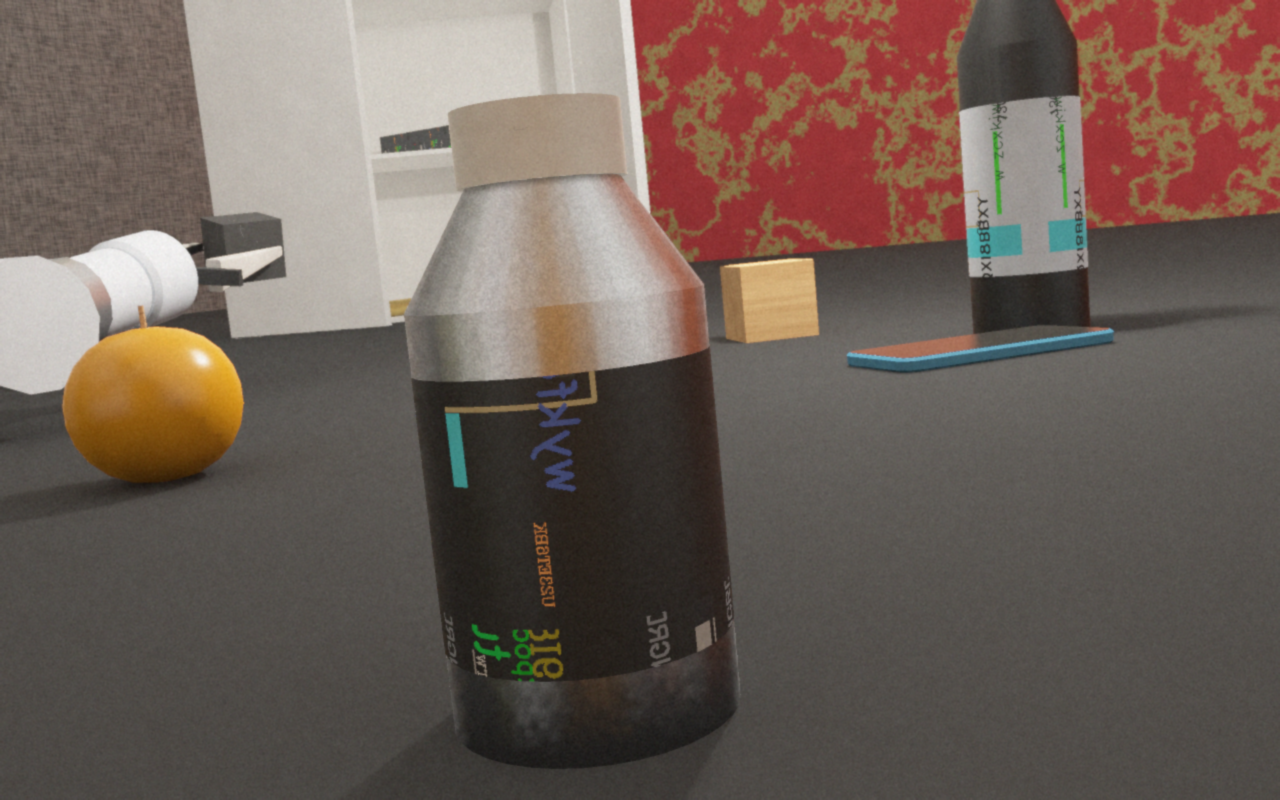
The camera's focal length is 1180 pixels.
Query: Given 58 inches, is the phone located at (978,348) nearer the camera than that?
Result: Yes.
Query: Camera distance of the spot at (260,794)? Roughly is fine. Say it as you would aloud.
Result: Eight inches.
Query: The cube located at (244,240) and the bottle located at (569,450): which one is nearer to the camera?
Result: The bottle.
Query: Which sits in front relative to the camera, the spot at (59,230) or the spot at (996,526)?
Result: The spot at (996,526).
